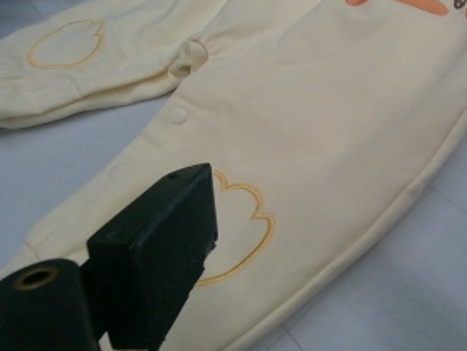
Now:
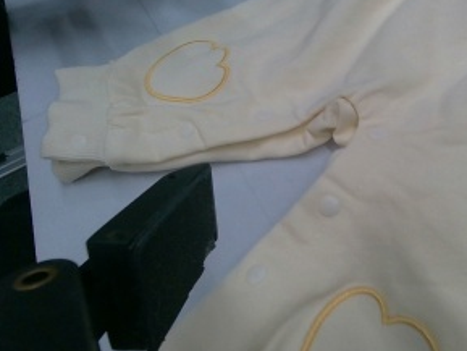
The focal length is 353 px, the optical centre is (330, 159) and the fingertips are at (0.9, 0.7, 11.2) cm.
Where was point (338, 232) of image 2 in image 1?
[186, 134]
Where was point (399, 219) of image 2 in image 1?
[236, 118]
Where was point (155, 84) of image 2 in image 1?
[38, 58]
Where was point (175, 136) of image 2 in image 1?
[54, 91]
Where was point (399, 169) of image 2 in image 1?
[238, 84]
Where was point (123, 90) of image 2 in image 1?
[4, 62]
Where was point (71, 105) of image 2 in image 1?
out of view
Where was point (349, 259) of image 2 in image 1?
[195, 151]
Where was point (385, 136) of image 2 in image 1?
[228, 63]
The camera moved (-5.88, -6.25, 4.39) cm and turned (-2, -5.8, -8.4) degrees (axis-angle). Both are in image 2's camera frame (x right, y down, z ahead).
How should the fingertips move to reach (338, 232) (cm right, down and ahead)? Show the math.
Same point in image 1: (186, 134)
Lens distortion: small
Without the rotation = (186, 134) rotated by (2, 5.8, 8.4) degrees = (231, 105)
Parallax in y = 105 − 232 = -127 px
Pixels from centre = 105 − 159 = -54 px
Depth = (focal length × move down − pixels from centre × move ahead) ÷ parallax = (353 × (-6.25) − (-54) × 4.39) ÷ (-127) = (-2206.25 − (-237.06)) ÷ (-127) = -1969.19 ÷ (-127) = 15.5 cm
Right of the camera = (x − centre x) × depth ÷ focal length = (338 − 330) × 15.5 ÷ 353 = 0.4 cm
Down from the camera = (y − centre y) × depth ÷ focal length = (232 − 159) × 15.5 ÷ 353 = 3.2 cm
From the fingertips = (right, down, depth) − fingertips = (0.4, 3.2, 15.5) − (0.9, 0.7, 11.2) = (-0.5, 2.5, 4.3) cm
Would closing now pinch that exact spot? no
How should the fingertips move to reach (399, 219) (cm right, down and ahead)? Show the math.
Same point in image 1: (236, 118)
Lens distortion: small
Without the rotation = (236, 118) rotated by (2, 5.8, 8.4) degrees = (281, 96)
Parallax in y = 96 − 219 = -123 px
Pixels from centre = 96 − 159 = -63 px
Depth = (focal length × move down − pixels from centre × move ahead) ÷ parallax = (353 × (-6.25) − (-63) × 4.39) ÷ (-123) = (-2206.25 − (-276.57)) ÷ (-123) = -1929.68 ÷ (-123) = 15.7 cm
Right of the camera = (x − centre x) × depth ÷ focal length = (399 − 330) × 15.7 ÷ 353 = 3.1 cm
Down from the camera = (y − centre y) × depth ÷ focal length = (219 − 159) × 15.7 ÷ 353 = 2.7 cm
From the fingertips = (right, down, depth) − fingertips = (3.1, 2.7, 15.7) − (0.9, 0.7, 11.2) = (2.2, 2.0, 4.5) cm
Would closing now pinch that exact spot? no
